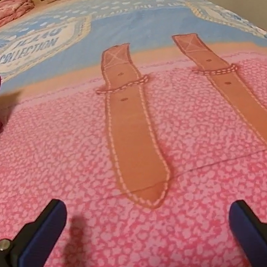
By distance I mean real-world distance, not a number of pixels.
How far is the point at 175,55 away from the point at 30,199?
0.817 feet

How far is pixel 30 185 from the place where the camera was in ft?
0.504

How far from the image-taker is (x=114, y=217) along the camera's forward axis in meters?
0.125

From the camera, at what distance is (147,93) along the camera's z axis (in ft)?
0.702

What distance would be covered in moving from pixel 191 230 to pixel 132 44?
11.59 inches

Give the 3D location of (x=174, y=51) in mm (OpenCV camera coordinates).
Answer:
(59, -120, 279)

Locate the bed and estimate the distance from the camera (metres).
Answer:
(186, 234), 0.110 metres

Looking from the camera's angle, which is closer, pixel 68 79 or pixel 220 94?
pixel 220 94

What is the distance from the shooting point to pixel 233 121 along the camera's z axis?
16.9cm

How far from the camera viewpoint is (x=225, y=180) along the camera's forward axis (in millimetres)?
130

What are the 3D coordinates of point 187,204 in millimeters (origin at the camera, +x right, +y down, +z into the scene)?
(35, 46, 123)

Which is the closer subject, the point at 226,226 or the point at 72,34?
the point at 226,226

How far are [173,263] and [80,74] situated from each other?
25.6cm

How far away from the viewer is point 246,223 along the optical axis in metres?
0.081

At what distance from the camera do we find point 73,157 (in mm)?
167

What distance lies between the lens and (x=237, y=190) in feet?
0.401

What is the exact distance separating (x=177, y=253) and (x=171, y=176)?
5.4cm

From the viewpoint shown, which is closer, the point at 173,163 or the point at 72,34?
the point at 173,163
